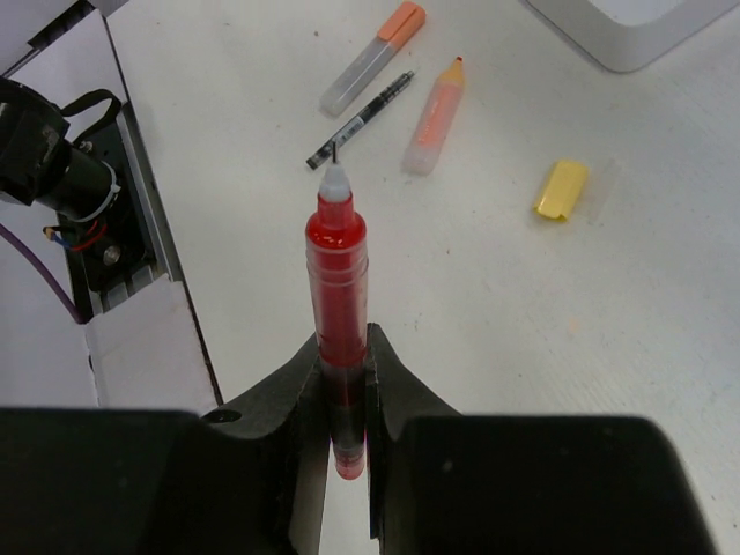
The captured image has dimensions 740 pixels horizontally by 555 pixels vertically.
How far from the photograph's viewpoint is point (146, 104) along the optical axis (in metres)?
0.485

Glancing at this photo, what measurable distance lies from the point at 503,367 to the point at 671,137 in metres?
0.187

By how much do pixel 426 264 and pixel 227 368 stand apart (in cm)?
17.2

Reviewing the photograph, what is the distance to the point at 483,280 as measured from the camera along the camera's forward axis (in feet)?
1.002

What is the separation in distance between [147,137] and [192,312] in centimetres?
21.4

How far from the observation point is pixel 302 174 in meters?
0.384

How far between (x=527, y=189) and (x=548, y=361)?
0.392ft

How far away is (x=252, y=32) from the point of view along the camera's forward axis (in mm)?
463

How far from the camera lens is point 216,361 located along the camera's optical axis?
35.4 centimetres

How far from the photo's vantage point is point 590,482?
0.032m

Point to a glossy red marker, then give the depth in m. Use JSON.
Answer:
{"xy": [335, 249], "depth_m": 0.068}

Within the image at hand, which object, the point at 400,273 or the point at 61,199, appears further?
the point at 61,199

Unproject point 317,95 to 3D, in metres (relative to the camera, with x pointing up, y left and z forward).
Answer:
(0.170, 0.048, 0.406)

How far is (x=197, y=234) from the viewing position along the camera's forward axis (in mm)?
402

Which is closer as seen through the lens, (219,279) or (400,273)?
(400,273)

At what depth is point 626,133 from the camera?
0.303 m

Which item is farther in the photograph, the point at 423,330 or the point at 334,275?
the point at 423,330

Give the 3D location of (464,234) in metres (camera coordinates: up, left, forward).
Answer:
(0.035, -0.066, 0.320)
